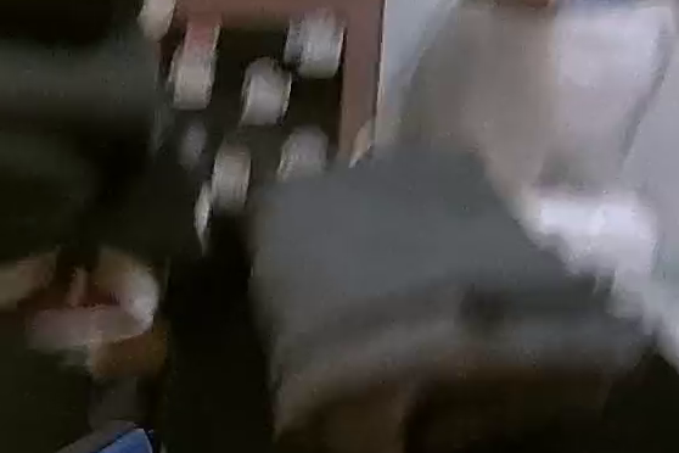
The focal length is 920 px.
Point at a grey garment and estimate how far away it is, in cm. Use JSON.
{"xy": [400, 286], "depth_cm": 40.4}
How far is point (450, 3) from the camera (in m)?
1.17
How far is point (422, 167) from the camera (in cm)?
59.4
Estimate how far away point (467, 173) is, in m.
0.60
